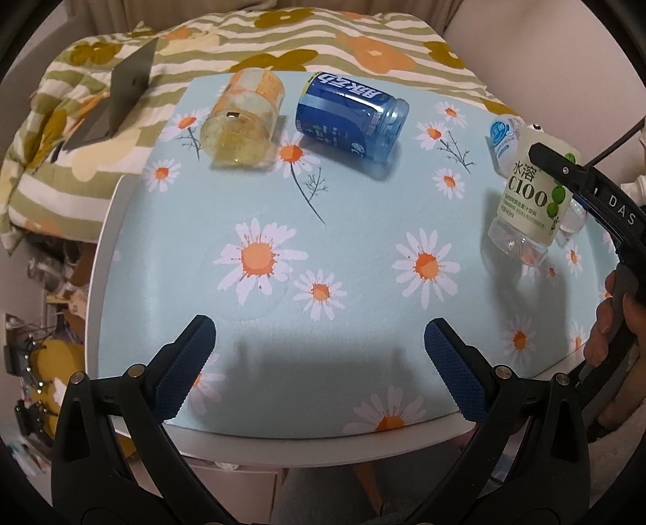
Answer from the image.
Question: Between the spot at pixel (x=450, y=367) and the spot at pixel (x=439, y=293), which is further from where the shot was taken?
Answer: the spot at pixel (x=439, y=293)

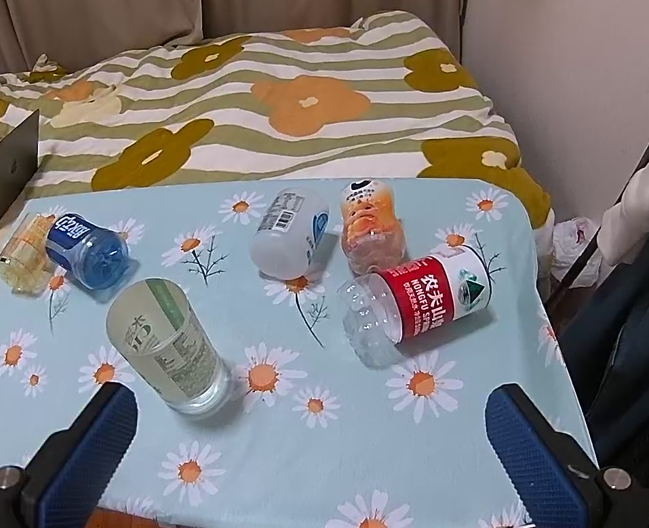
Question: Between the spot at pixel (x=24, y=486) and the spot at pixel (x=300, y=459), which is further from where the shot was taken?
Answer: the spot at pixel (x=300, y=459)

